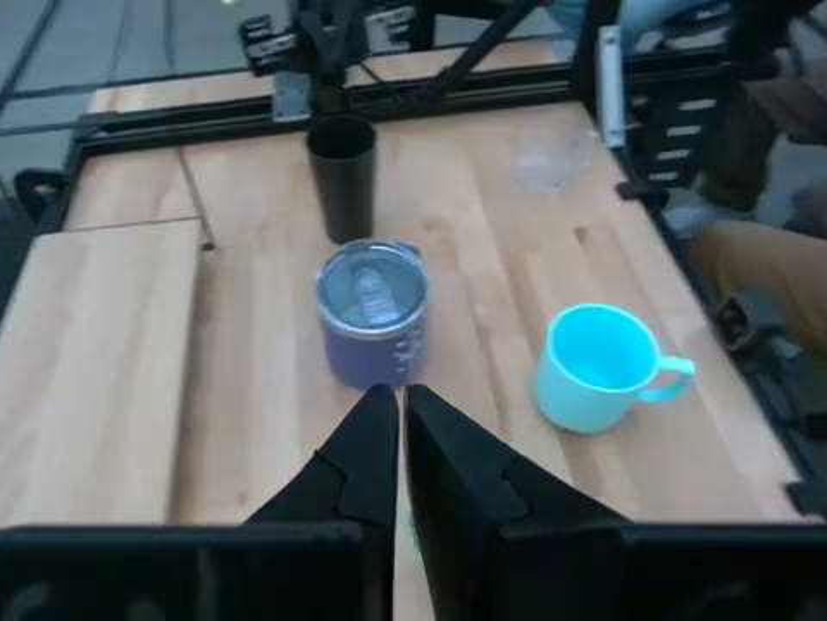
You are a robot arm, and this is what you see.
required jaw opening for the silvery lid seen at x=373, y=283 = 95 mm
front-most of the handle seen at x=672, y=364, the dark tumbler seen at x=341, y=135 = The handle
